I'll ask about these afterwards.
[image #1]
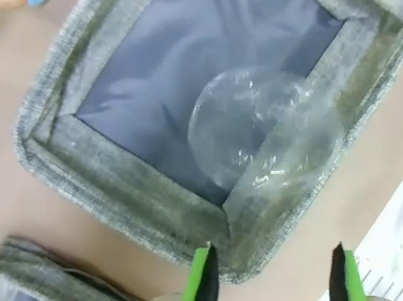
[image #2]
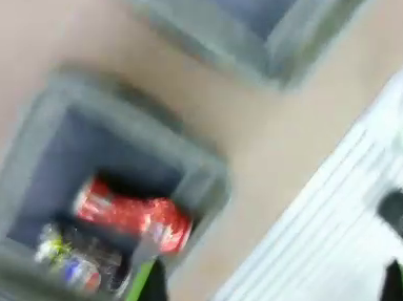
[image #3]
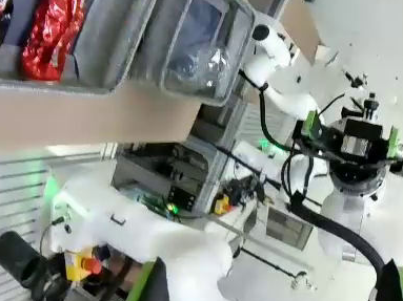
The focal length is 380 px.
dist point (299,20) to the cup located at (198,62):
1.67 meters.
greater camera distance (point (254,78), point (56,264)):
Point (254,78).
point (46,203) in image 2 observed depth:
0.43 meters.
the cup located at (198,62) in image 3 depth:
0.83 meters.
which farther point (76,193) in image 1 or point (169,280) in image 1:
Point (169,280) in image 1.
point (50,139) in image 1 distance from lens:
0.32 meters.
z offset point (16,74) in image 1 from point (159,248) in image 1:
0.04 meters.
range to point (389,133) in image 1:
0.37 meters.
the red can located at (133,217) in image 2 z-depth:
0.40 meters.
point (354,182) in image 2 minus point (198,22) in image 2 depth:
0.27 meters.
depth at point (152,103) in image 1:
0.33 meters.
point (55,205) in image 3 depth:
0.81 meters.
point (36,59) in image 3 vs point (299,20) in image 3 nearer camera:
Point (36,59) in image 3.
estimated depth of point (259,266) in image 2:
0.69 meters.
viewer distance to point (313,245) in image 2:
0.69 meters.
